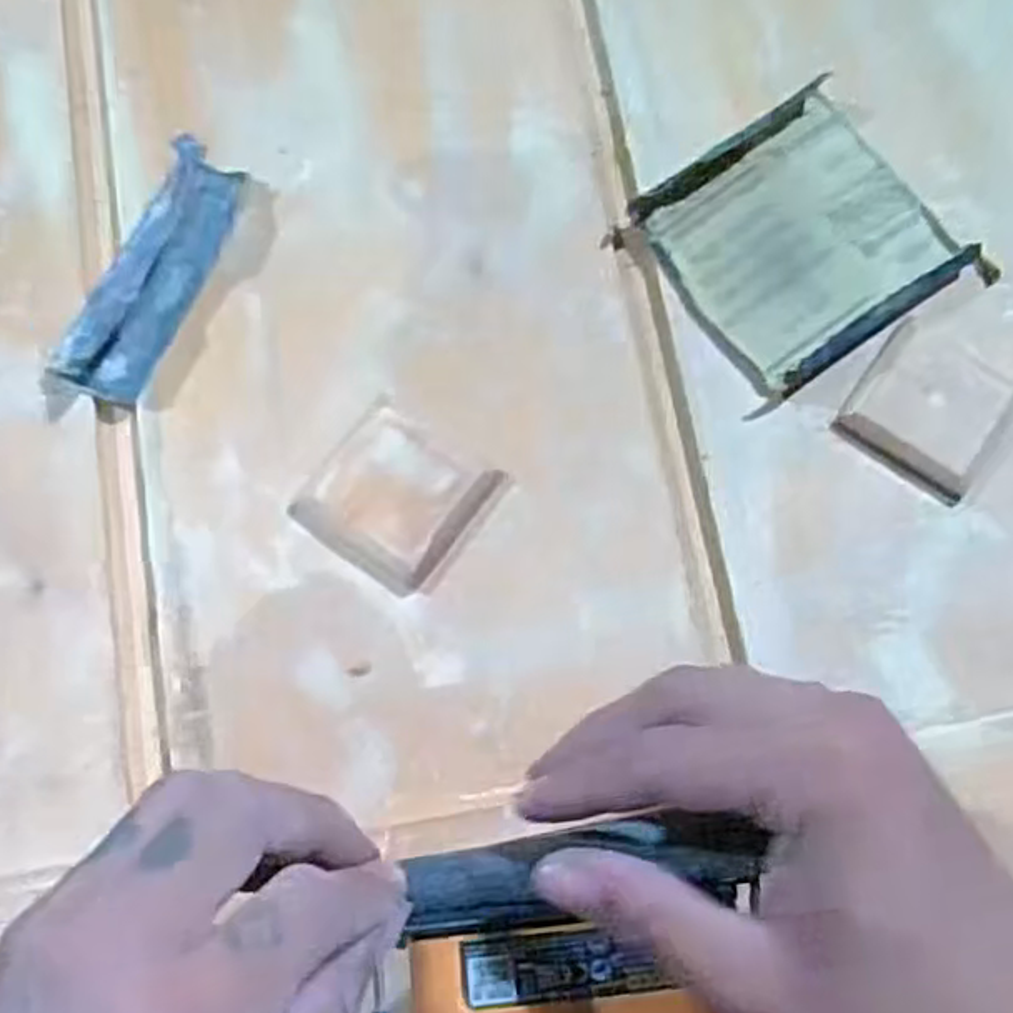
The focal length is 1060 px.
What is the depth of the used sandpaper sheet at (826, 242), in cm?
44.6
